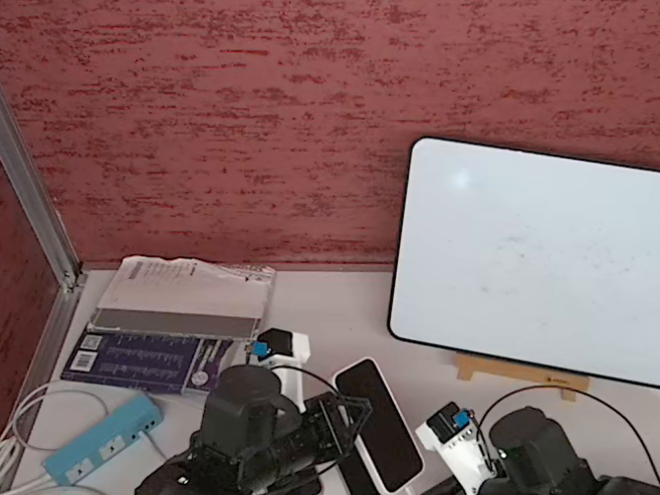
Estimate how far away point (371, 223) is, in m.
1.202
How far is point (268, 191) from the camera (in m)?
1.154
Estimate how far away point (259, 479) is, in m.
0.679
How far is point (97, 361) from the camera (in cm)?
107.7
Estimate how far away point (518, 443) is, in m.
0.657
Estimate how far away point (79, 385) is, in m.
1.065
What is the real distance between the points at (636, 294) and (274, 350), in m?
0.503
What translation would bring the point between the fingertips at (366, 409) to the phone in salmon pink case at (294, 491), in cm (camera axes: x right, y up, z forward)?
-9.7, -12.2, 13.8
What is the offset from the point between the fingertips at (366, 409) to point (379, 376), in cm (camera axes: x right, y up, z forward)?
1.5, 3.6, 2.4
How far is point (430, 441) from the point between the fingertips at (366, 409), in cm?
9.6
